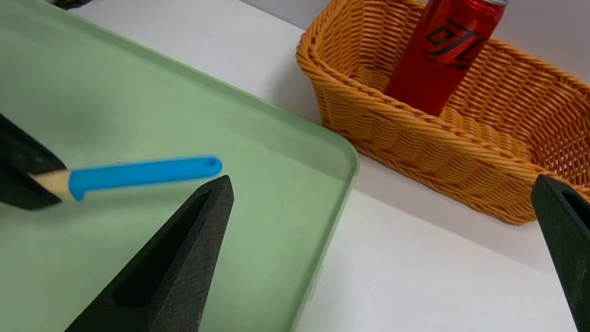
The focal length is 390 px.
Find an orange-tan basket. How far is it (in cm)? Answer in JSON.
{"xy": [522, 127], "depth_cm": 45.0}
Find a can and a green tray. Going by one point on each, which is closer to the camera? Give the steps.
Can: pixel (460, 18), depth ≈ 28.4 cm
Green tray: pixel (105, 100), depth ≈ 32.4 cm
Comparison: 28.4 < 32.4
Closer to the camera: can
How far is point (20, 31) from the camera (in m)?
0.34
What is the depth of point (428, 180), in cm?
37.4
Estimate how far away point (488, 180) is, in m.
0.33
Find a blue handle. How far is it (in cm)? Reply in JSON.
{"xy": [164, 171], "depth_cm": 22.5}
